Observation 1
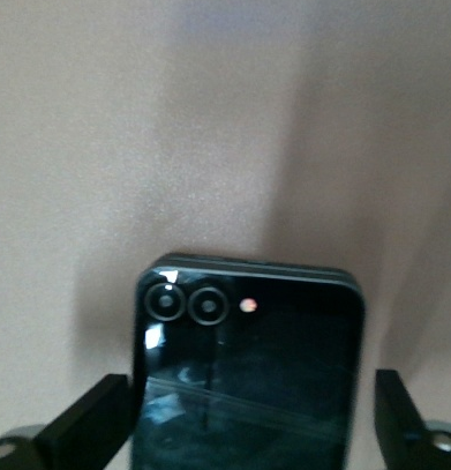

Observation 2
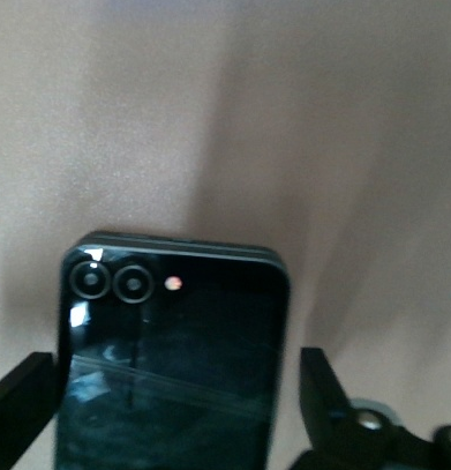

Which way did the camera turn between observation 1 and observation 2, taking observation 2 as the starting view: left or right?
Left.

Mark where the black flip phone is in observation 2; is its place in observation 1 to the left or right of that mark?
Right.

